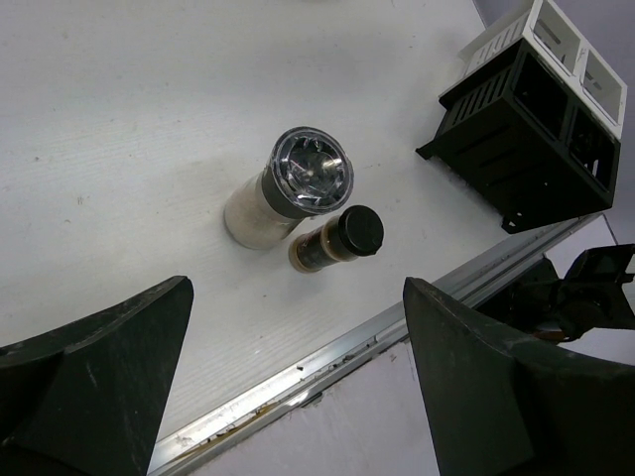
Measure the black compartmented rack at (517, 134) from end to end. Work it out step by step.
Actual size ≈ 22.0 cm
Opposite edges: (460, 83), (581, 214)
Size in pixels = √((581 − 460)² + (214 − 83)²) = 178 px
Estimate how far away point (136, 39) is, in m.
0.365
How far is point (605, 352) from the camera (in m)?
0.587
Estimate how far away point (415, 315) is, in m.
0.137
